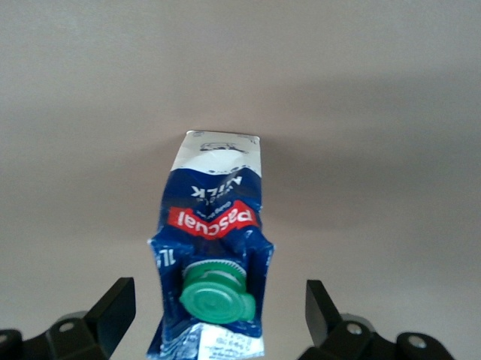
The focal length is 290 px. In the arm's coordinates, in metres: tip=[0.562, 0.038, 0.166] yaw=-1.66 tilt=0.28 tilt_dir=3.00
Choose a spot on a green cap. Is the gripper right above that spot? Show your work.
Green cap: pixel (214, 296)
Going straight down, the gripper lands at: (223, 286)
Error right in the image ≈ -0.002 m
Error up in the image ≈ 0.021 m (measured parallel to the ground, though from here the point appears below the landing spot)
Image right, in the arm's axes = (cos(yaw), sin(yaw)) = (cos(-1.66), sin(-1.66)) = (-0.089, -0.996)
Image up, in the arm's axes = (-sin(yaw), cos(yaw)) = (0.996, -0.089)
Move = error right × image right + error up × image up = -0.002 × (-0.089, -0.996) + 0.021 × (0.996, -0.089) = (0.021, 0.000) m
New position = tip + move = (0.562, 0.038) + (0.021, 0.000) = (0.583, 0.038) m
Length of the move = √(0.021² + 0.000²) = 0.021 m
Lined up (within 0.02 m)? 0.021 ≥ 0.02, so no
